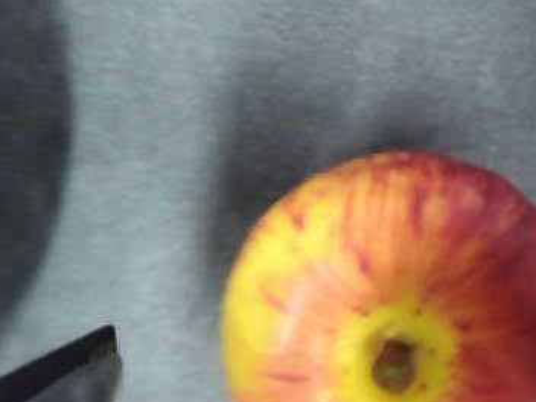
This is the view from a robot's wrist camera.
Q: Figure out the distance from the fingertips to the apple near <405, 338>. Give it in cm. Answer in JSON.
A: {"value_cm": 2.0}
